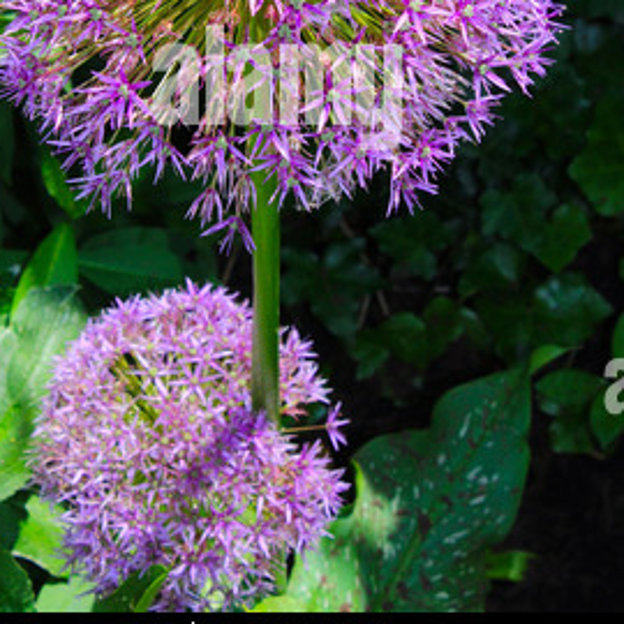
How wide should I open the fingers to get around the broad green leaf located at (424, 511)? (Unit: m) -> 0.058 meters
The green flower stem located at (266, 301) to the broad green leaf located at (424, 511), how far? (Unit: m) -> 0.164 meters
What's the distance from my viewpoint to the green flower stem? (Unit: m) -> 0.423 meters
